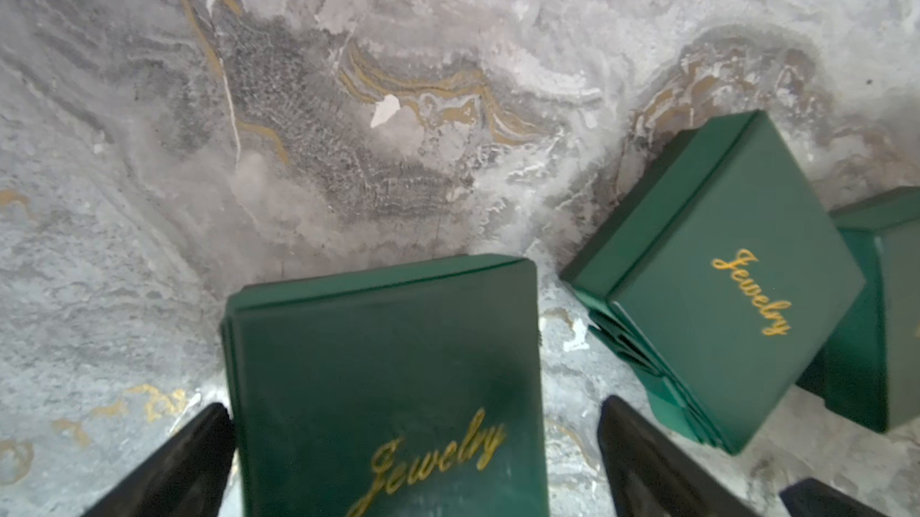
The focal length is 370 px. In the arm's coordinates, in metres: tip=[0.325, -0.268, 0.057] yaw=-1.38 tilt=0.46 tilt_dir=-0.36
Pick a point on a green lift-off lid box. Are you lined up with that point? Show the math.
Green lift-off lid box: pixel (386, 376)
Spot straight below the gripper: (415, 415)
Error right in the image: about -0.008 m
Error up in the image: about 0.013 m
Image right, in the arm's axes = (cos(yaw), sin(yaw)) = (cos(-1.38), sin(-1.38)) = (0.190, -0.982)
Image up, in the arm's axes = (-sin(yaw), cos(yaw)) = (0.982, 0.190)
Move = error right * image right + error up * image up = -0.008 * (0.190, -0.982) + 0.013 * (0.982, 0.190) = (0.011, 0.010) m
New position = tip + move = (0.325, -0.268) + (0.011, 0.010) = (0.336, -0.258) m
Length of the move = sqrt(0.011^2 + 0.010^2) = 0.015 m
Lined up (within 0.02 m)? 0.015 < 0.02, so yes
